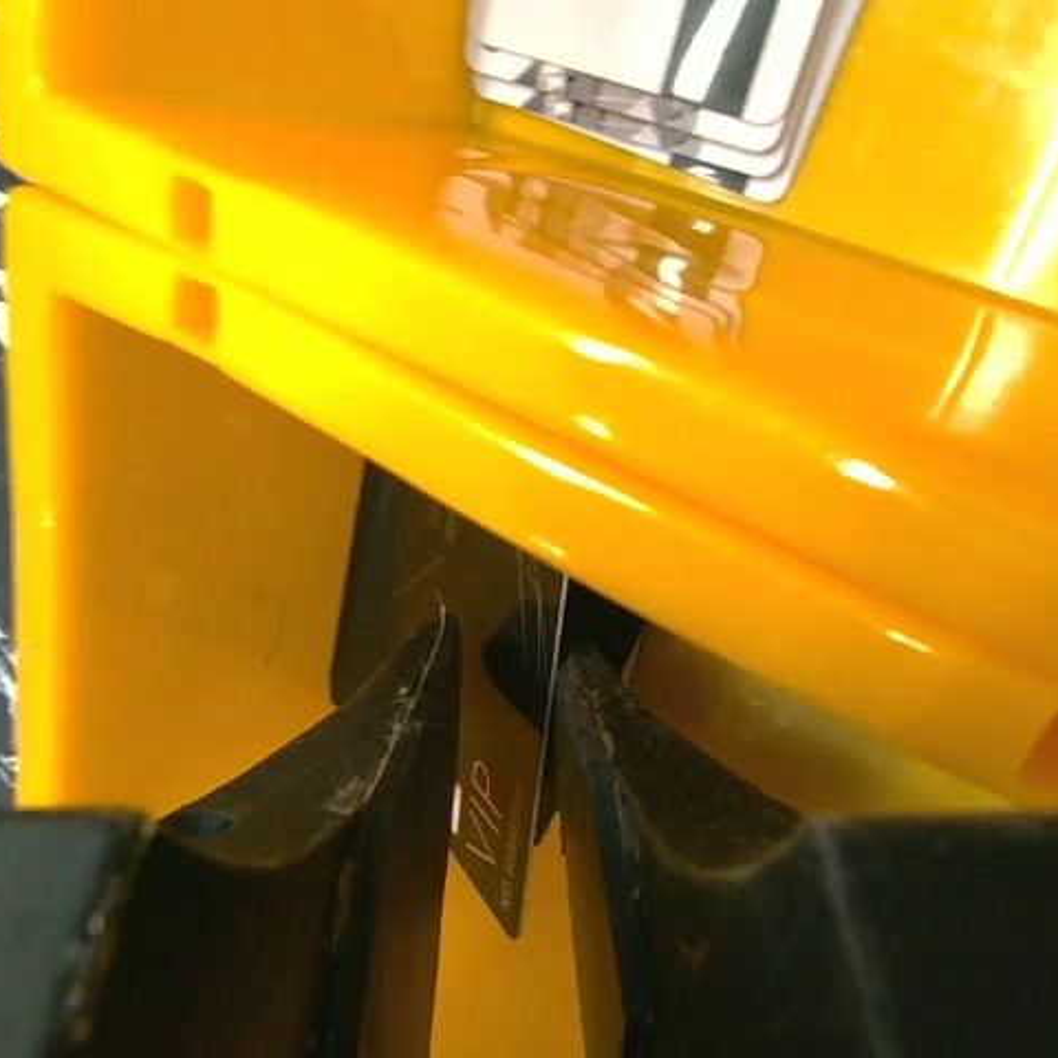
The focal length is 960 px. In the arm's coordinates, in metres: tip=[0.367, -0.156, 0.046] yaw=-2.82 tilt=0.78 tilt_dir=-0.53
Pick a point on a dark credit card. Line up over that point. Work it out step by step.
Dark credit card: at (492, 827)
Where the gripper would land: (502, 650)
Gap right in the picture ≈ 0.002 m
Gap up in the picture ≈ -0.029 m
Picture right, in the arm's axes = (cos(yaw), sin(yaw)) = (cos(-2.82), sin(-2.82)) = (-0.949, -0.316)
Picture up, in the arm's axes = (-sin(yaw), cos(yaw)) = (0.316, -0.949)
Move = gap right · picture right + gap up · picture up = 0.002 · (-0.949, -0.316) + (-0.029) · (0.316, -0.949) = (-0.011, 0.027) m
Goal = tip + move = (0.367, -0.156) + (-0.011, 0.027) = (0.356, -0.129) m
Distance to move = √((-0.011)² + 0.027²) = 0.029 m
Lined up already (within 0.02 m)? 0.029 ≥ 0.02, so no
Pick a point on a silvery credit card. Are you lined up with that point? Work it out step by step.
Silvery credit card: at (657, 78)
Where the gripper would land: (502, 650)
Gap right in the picture ≈ 0.013 m
Gap up in the picture ≈ 0.083 m
Picture right, in the arm's axes = (cos(yaw), sin(yaw)) = (cos(-2.82), sin(-2.82)) = (-0.949, -0.316)
Picture up, in the arm's axes = (-sin(yaw), cos(yaw)) = (0.316, -0.949)
Move = gap right · picture right + gap up · picture up = 0.013 · (-0.949, -0.316) + 0.083 · (0.316, -0.949) = (0.014, -0.083) m
Goal = tip + move = (0.367, -0.156) + (0.014, -0.083) = (0.381, -0.239) m
Distance to move = √(0.014² + (-0.083)²) = 0.084 m
Lined up (within 0.02 m)? 0.084 ≥ 0.02, so no
